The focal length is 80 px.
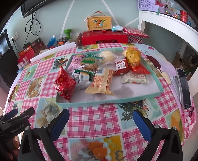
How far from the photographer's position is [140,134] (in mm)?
134

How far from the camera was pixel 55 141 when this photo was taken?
129 mm

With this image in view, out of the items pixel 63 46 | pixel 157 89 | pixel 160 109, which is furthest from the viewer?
pixel 63 46

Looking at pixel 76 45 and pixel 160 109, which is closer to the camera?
pixel 160 109

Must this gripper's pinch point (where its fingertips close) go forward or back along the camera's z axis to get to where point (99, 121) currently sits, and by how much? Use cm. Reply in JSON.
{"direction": "forward", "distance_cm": 3.4}

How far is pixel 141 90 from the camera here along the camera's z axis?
0.198 metres

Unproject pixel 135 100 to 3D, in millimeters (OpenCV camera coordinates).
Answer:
(85, 31, 173)

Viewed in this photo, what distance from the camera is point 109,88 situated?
0.569 ft

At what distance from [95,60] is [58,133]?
0.210 m

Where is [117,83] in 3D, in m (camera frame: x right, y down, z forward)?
(0.051, -0.011, 0.219)

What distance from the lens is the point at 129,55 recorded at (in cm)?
21.6

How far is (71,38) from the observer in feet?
1.946

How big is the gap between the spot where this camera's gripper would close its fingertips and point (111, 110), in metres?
0.059

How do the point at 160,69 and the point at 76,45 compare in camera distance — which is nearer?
the point at 160,69

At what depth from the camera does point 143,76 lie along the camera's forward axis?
20.3 cm

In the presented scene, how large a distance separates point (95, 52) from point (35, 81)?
0.314 meters

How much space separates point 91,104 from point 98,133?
0.224ft

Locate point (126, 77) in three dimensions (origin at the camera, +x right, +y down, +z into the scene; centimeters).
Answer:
(7.8, -2.8, 21.3)

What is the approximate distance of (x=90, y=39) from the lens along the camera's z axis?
43.6 centimetres

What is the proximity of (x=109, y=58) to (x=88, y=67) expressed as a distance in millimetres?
80

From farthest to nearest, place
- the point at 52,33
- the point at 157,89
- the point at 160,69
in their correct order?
the point at 52,33 > the point at 160,69 > the point at 157,89

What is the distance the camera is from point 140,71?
0.197m

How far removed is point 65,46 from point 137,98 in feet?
1.584

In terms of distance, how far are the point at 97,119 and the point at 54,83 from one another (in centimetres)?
13.2

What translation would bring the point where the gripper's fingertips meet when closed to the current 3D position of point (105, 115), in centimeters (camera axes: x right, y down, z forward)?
(1.1, 3.0, 4.1)

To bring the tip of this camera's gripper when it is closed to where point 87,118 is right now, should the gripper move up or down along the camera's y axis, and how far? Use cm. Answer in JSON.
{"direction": "down", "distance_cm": 3.8}

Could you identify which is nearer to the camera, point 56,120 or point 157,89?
point 56,120
